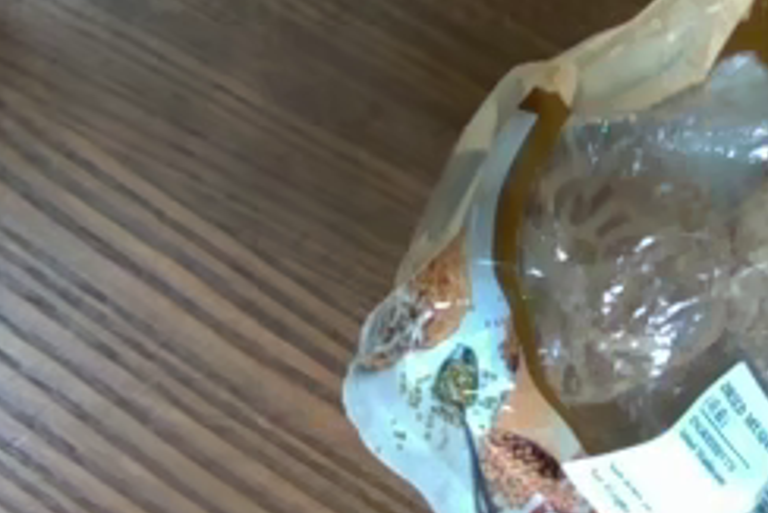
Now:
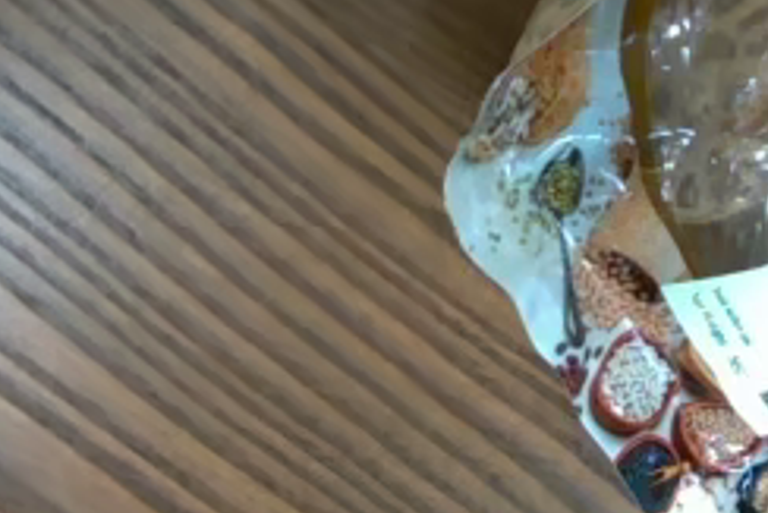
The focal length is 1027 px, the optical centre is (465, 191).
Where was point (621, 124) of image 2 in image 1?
[504, 324]
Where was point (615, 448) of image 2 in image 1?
out of view
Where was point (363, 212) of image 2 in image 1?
[287, 410]
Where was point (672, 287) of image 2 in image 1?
[571, 465]
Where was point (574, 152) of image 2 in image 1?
[466, 351]
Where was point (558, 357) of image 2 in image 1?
out of view
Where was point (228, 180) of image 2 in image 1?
[158, 392]
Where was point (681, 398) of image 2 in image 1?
out of view
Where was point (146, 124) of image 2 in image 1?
[79, 346]
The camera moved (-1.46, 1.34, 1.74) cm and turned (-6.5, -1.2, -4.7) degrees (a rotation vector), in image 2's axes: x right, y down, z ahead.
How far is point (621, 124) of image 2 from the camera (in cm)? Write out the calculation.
Same point in image 1: (504, 324)
Lens distortion: small
With the camera's turn undone = (504, 324) rotated by (6.5, 1.2, 4.7) degrees = (519, 211)
Shift in x = 519 - 621 = -102 px
Pixels from centre = 519 - 465 = 54 px
Depth = (focal length · move right - pixels from centre · move ahead) / shift = (1027 · (-1.46) - 54 · 1.74) / (-102) = (-1499.42 - 93.96) / (-102) = -1593.38 / (-102) = 15.6 cm
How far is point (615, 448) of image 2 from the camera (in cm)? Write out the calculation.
Same point in image 1: out of view, so can't triangulate
Depth ≈ 18.7 cm
